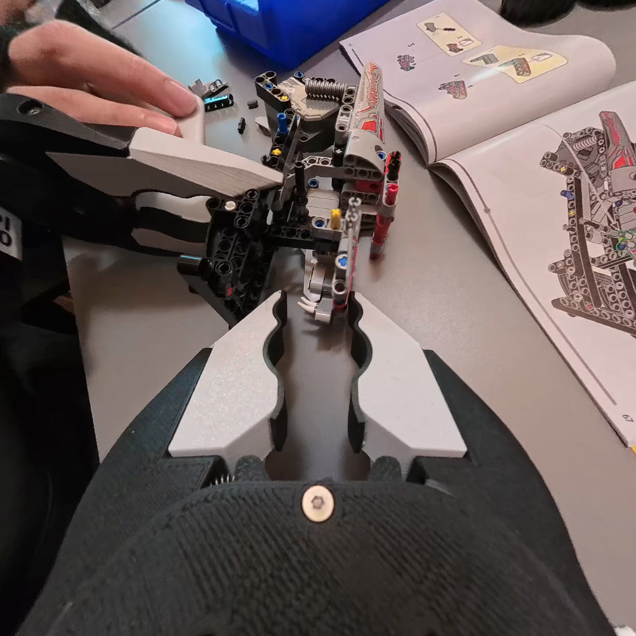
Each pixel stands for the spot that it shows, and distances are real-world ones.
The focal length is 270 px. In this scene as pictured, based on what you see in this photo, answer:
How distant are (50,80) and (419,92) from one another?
0.742ft

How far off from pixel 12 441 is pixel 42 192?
0.552 ft

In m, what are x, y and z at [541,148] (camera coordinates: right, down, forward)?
(0.133, -0.101, 0.159)

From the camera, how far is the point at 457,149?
0.187m

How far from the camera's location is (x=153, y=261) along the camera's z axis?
0.218 metres

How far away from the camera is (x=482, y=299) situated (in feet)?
0.495

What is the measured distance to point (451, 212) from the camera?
0.175 m

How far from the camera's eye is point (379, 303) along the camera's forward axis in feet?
0.536

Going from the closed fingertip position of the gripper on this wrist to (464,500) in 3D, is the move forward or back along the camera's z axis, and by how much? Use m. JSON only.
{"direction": "back", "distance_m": 0.099}

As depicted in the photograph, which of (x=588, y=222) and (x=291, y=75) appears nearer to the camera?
(x=588, y=222)

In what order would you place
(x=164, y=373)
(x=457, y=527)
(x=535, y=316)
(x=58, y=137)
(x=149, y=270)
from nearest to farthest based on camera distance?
(x=457, y=527)
(x=58, y=137)
(x=535, y=316)
(x=164, y=373)
(x=149, y=270)

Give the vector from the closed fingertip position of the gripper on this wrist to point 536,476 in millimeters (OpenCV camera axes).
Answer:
(47, 49, -95)

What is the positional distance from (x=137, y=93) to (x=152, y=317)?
0.132m

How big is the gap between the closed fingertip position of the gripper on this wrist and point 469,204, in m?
0.109

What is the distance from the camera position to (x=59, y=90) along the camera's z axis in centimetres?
11.8

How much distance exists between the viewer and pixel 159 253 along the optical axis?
19.6cm

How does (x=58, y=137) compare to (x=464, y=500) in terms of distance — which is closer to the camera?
(x=464, y=500)

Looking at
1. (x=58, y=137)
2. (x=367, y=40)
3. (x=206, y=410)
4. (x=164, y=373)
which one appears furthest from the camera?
(x=367, y=40)

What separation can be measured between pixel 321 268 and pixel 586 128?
0.580ft

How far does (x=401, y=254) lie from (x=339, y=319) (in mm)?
59

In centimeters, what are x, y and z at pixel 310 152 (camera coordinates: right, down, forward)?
(-0.5, -10.4, 16.8)

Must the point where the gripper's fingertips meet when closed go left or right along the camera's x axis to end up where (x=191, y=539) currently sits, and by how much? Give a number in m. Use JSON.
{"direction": "left", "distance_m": 0.021}

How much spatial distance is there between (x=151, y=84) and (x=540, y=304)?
8.78 inches

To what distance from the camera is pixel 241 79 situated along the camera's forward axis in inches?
11.40

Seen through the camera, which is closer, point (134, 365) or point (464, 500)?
point (464, 500)

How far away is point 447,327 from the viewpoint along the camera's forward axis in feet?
0.490

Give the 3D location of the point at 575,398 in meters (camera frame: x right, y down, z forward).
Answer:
(0.121, 0.038, 0.125)
